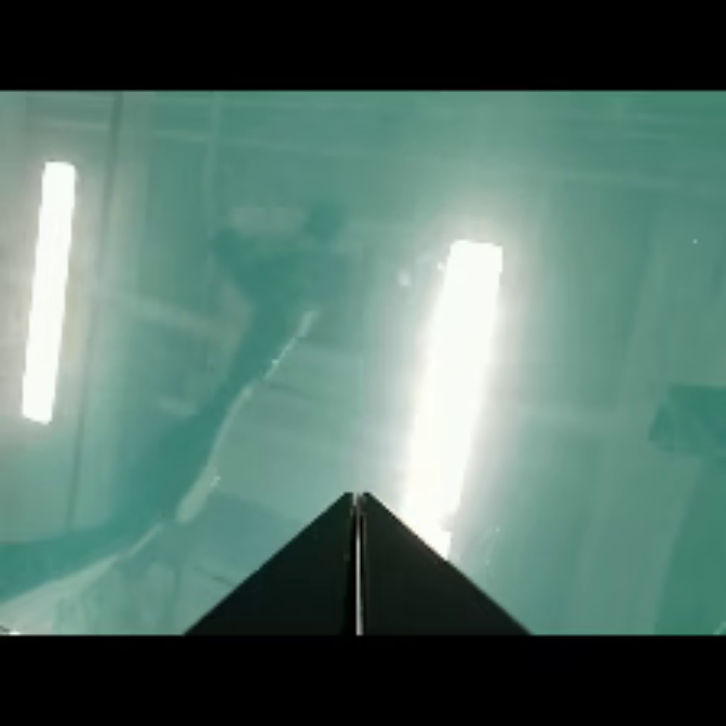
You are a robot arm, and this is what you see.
[request] What is the Euclidean distance between the spot at column 374, row 562 and the spot at column 319, row 552 in cm?
[reply] 1.0 cm
[request] Kindly provide the distance between the spot at column 724, row 445 and the spot at column 724, row 416. Give it in cm.
[reply] 1.3 cm
[request] which one closer to camera, the spot at column 374, row 562 or the spot at column 724, row 416?
[A] the spot at column 724, row 416
[B] the spot at column 374, row 562
[reply] [B]
[request] From where this photo was taken, how far away is the spot at column 452, row 585?
[A] 106.5 cm
[B] 24.7 cm
[C] 11.9 cm
[D] 51.3 cm
[reply] [C]
[request] From this vantage point, how far off is the spot at column 319, row 552?
[A] 13.3 cm
[B] 24.9 cm
[C] 3.8 cm
[D] 7.1 cm
[reply] [A]
[request] How far into the scene is the spot at column 724, row 445, counting from the camera?
[A] 32.8 cm
[B] 21.3 cm
[reply] [A]
[request] Does the spot at column 319, row 555 fall at a range of less than 20 cm from the camera?
[A] Yes
[B] No
[reply] [A]
